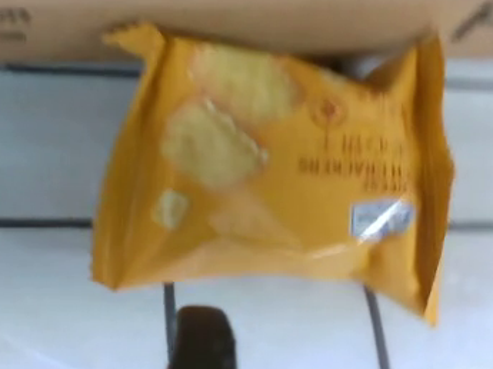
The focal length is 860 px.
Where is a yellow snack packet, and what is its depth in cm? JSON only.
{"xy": [283, 166], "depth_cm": 18.9}
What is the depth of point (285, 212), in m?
0.187
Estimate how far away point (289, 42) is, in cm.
20.7
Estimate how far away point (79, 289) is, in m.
0.197
